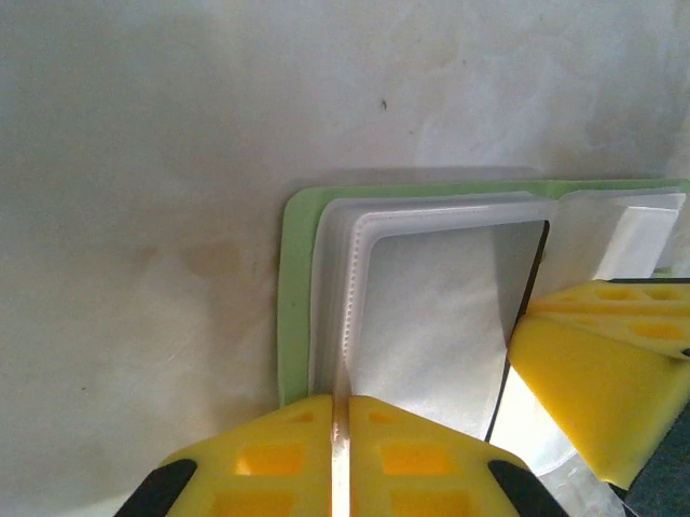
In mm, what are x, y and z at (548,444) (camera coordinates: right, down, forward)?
(93, 81, 186)

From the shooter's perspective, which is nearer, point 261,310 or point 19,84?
point 19,84

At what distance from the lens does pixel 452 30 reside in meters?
0.081

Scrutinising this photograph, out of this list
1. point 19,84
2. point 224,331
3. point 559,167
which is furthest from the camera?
point 559,167

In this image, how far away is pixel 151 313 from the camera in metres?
0.071

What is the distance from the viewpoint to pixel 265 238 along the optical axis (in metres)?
0.077

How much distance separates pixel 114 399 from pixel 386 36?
79mm

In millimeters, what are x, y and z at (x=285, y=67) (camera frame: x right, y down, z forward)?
(-8, -31, 67)

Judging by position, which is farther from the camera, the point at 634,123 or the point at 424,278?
the point at 634,123

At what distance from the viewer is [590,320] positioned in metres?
0.105

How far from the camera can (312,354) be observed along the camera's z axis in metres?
0.090

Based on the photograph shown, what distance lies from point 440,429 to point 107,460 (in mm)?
61

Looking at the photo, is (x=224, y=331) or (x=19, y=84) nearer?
(x=19, y=84)

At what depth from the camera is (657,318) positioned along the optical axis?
103 millimetres

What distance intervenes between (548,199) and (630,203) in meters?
0.044

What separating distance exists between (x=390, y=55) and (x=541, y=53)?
0.044 meters

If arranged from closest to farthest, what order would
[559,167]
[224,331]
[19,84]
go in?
1. [19,84]
2. [224,331]
3. [559,167]

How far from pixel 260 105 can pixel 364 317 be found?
48 mm

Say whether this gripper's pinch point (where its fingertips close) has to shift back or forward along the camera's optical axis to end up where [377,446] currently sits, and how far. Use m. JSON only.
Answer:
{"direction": "back", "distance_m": 0.025}

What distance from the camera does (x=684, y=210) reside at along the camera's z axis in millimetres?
173

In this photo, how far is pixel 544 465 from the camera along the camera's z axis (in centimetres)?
19.8

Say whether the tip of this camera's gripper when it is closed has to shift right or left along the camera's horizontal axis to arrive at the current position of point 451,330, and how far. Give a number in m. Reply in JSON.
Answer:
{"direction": "right", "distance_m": 0.029}

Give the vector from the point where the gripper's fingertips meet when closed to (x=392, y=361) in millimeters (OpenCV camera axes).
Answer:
(12, -10, 9)

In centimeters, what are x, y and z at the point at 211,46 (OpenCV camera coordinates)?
(-1.8, -3.1, 6.0)

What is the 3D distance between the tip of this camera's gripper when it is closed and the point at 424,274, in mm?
37

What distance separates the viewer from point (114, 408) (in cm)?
7.4

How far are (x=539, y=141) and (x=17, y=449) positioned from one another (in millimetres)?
126
